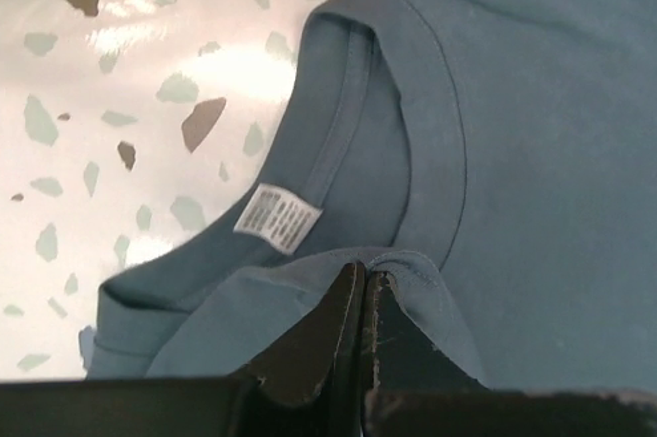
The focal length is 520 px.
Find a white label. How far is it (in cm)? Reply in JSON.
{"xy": [277, 218], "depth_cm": 23.3}
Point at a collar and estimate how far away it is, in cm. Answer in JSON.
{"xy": [427, 124], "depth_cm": 23.2}
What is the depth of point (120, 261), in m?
0.232
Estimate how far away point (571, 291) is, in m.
0.244
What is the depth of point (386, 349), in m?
0.086
